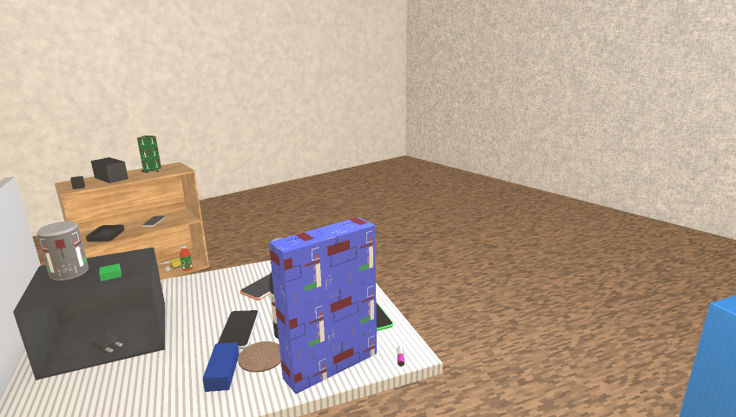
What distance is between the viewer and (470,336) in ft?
7.167

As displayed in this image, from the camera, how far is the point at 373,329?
0.956m

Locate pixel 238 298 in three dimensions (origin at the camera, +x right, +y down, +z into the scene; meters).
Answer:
(-0.340, 0.235, 1.207)

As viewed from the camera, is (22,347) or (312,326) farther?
(22,347)

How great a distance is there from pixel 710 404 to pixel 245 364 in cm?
141.4

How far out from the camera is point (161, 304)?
1.082 m

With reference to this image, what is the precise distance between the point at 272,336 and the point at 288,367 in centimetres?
18.7

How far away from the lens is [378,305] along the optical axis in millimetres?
1147

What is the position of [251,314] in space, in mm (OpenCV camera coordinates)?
(-284, 257, 1121)

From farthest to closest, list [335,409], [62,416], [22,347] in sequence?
[335,409]
[22,347]
[62,416]

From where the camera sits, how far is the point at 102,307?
1.131m

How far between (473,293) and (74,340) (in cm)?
197.2

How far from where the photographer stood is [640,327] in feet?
7.318

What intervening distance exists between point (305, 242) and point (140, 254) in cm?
52.6

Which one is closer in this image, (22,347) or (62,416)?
(62,416)

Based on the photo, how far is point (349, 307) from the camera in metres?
0.898

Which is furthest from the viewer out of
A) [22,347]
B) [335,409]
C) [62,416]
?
[335,409]

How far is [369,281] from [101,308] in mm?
701

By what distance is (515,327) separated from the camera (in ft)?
7.358

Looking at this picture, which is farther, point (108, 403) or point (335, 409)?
point (335, 409)

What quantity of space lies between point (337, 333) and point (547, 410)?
124.1 centimetres

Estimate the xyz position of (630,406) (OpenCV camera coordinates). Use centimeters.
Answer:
(100.2, 75.4, 175.7)

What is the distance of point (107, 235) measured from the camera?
259.0 cm
